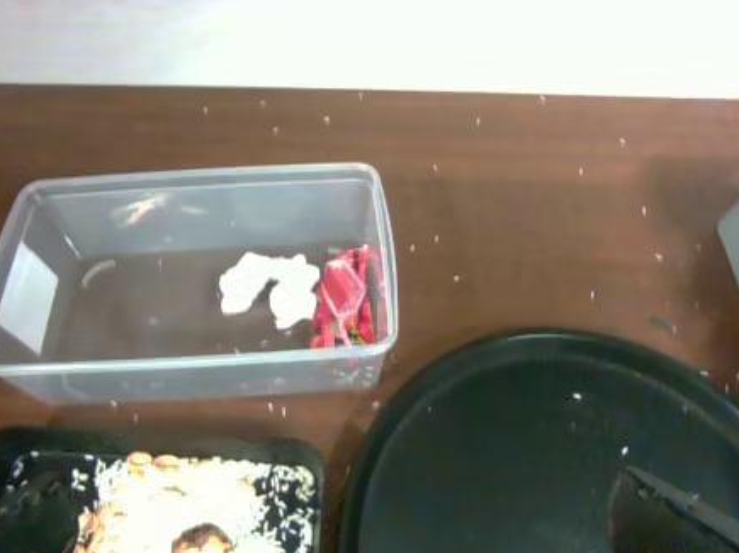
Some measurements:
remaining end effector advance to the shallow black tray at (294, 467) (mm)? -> 272
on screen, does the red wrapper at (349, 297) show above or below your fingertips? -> Above
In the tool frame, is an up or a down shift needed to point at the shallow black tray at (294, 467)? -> down
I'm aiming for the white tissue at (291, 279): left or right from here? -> left
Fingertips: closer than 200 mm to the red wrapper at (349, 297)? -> No
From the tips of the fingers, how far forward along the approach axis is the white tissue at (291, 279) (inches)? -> 16.1
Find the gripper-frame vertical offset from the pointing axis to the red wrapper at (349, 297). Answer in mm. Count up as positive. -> -147
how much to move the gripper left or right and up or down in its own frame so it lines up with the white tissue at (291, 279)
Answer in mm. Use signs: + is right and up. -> -52, -133
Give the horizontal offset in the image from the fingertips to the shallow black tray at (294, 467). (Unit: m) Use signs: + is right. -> -0.041
